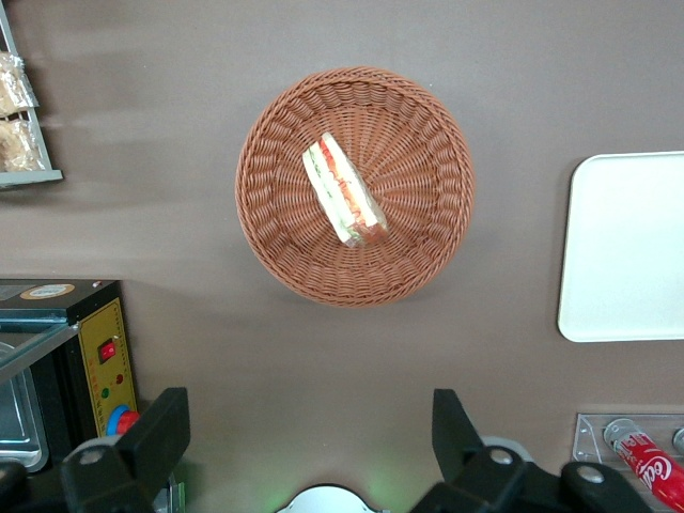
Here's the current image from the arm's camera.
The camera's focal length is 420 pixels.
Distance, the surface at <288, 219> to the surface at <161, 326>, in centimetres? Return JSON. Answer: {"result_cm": 26.2}
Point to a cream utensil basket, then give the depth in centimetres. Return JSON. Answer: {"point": null, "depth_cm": null}
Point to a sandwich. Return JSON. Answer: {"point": [343, 191]}
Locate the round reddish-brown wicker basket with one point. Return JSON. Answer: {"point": [266, 246]}
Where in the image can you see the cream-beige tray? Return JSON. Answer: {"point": [632, 246]}
